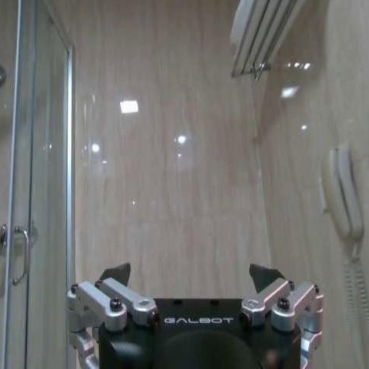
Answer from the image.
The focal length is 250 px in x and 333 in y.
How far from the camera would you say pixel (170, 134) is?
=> Its depth is about 143 centimeters.
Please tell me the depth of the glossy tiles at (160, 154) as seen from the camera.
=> Roughly 140 centimeters.
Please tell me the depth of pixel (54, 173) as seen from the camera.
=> It's 126 centimeters away.
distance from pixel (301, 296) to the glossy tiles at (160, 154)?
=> I'd say 128 centimeters.
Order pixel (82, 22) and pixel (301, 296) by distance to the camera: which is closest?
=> I'd say pixel (301, 296).
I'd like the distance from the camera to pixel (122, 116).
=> 142 centimeters or so.
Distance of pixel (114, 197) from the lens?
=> Looks like 134 centimeters.
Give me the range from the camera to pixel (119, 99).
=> Looks like 144 centimeters.
